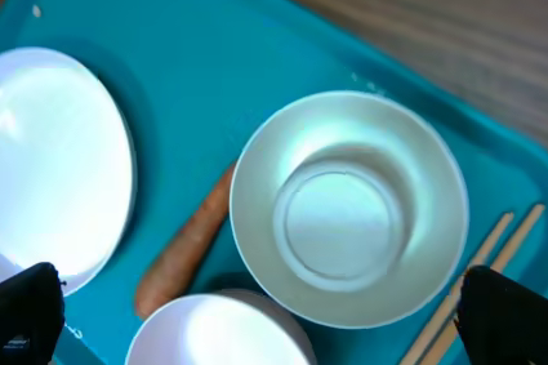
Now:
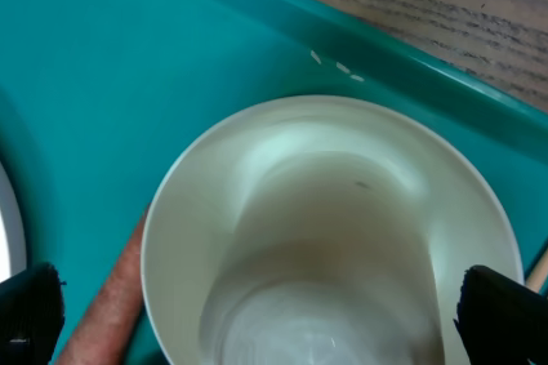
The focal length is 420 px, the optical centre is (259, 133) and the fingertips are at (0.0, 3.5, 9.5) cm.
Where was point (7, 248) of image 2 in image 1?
[130, 178]
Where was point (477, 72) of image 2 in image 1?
[461, 97]
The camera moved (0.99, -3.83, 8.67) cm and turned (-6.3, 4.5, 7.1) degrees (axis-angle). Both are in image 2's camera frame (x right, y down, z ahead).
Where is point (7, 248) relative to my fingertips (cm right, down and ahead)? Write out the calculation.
In image 1: (130, 178)
Lens distortion: small
Corrected for the turn = (130, 178) rotated by (6.3, -4.5, -7.1) degrees = (98, 150)
Disparity in y = 150 − 248 = -98 px
Pixels from centre = 150 − 133 = 17 px
Depth = (focal length × move down − pixels from centre × move ahead) ÷ disparity = (420 × (-3.83) − 17 × 8.67) ÷ (-98) = (-1608.6 − 147.39) ÷ (-98) = -1755.99 ÷ (-98) = 17.9 cm
Right of the camera = (x − centre x) × depth ÷ focal length = (7 − 259) × 17.9 ÷ 420 = -10.7 cm
Down from the camera = (y − centre y) × depth ÷ focal length = (248 − 133) × 17.9 ÷ 420 = 4.9 cm
Offset = (right, down, depth) − fingertips = (-10.7, 4.9, 17.9) − (0.0, 3.5, 9.5) = (-10.7, 1.4, 8.4) cm
Would the fingertips close on that exact spot? no
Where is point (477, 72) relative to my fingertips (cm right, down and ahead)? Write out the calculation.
In image 1: (461, 97)
Lens distortion: small
Corrected for the turn = (461, 97) rotated by (6.3, -4.5, -7.1) degrees = (416, 29)
Disparity in x = 416 − 477 = -61 px
Pixels from centre = 416 − 259 = 157 px
Depth = (focal length × move right − pixels from centre × move ahead) ÷ disparity = (420 × 0.99 − 157 × 8.67) ÷ (-61) = (415.8 − 1361.19) ÷ (-61) = -945.39 ÷ (-61) = 15.5 cm
Right of the camera = (x − centre x) × depth ÷ focal length = (477 − 259) × 15.5 ÷ 420 = 8.0 cm
Down from the camera = (y − centre y) × depth ÷ focal length = (72 − 133) × 15.5 ÷ 420 = -2.3 cm
Offset = (right, down, depth) − fingertips = (8.0, -2.3, 15.5) − (0.0, 3.5, 9.5) = (8.0, -5.8, 6.0) cm
Would the fingertips close on that exact spot? no
